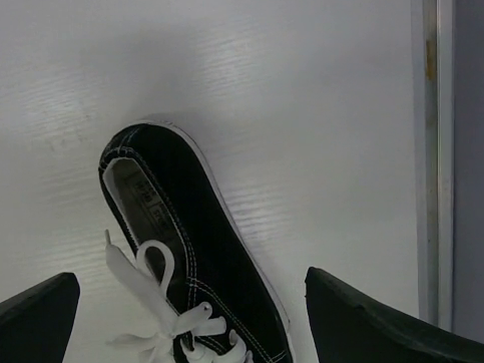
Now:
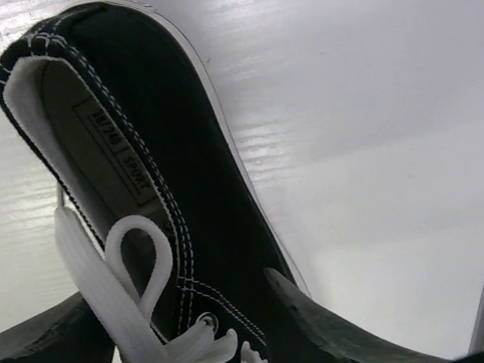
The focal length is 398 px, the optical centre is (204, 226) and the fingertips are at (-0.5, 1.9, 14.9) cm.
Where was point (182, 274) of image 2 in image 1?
[189, 276]
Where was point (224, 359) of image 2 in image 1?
[217, 332]
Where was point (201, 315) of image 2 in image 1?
[202, 303]
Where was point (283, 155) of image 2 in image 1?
[257, 209]
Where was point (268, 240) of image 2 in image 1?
[246, 261]
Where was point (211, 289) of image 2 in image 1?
[206, 286]
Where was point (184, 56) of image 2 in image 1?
[191, 150]
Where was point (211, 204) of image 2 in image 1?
[206, 235]
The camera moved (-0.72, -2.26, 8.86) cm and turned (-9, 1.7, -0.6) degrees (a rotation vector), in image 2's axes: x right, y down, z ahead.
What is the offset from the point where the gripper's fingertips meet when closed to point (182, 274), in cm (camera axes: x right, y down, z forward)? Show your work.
In image 1: (189, 276)
Lens distortion: small
Corrected for the turn = (189, 276) rotated by (9, -1.7, 0.6) degrees = (177, 213)
Shift in y = 213 - 274 = -61 px
Pixels from centre = 213 - 226 = -13 px
Depth = (focal length * move down - pixels from centre * move ahead) / shift = (398 * (-2.26) - (-13) * 8.86) / (-61) = (-899.48 - (-115.18)) / (-61) = -784.3 / (-61) = 12.9 cm
Right of the camera = (x - centre x) * depth / focal length = (182 - 204) * 12.9 / 398 = -0.7 cm
Down from the camera = (y - centre y) * depth / focal length = (274 - 226) * 12.9 / 398 = 1.6 cm
Offset = (right, down, depth) - fingertips = (-0.7, 1.6, 12.9) - (-0.5, 1.9, 14.9) = (-0.2, -0.3, -2.0) cm
Between the fingers? maybe
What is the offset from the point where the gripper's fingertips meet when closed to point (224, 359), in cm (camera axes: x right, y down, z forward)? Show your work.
In image 1: (217, 332)
Lens distortion: small
Corrected for the turn = (217, 332) rotated by (9, -1.7, 0.6) degrees = (204, 267)
Shift in y = 267 - 359 = -92 px
Pixels from centre = 267 - 226 = 41 px
Depth = (focal length * move down - pixels from centre * move ahead) / shift = (398 * (-2.26) - 41 * 8.86) / (-92) = (-899.48 - 363.26) / (-92) = -1262.74 / (-92) = 13.7 cm
Right of the camera = (x - centre x) * depth / focal length = (224 - 204) * 13.7 / 398 = 0.7 cm
Down from the camera = (y - centre y) * depth / focal length = (359 - 226) * 13.7 / 398 = 4.6 cm
Offset = (right, down, depth) - fingertips = (0.7, 4.6, 13.7) - (-0.5, 1.9, 14.9) = (1.2, 2.7, -1.2) cm
Between the fingers? maybe
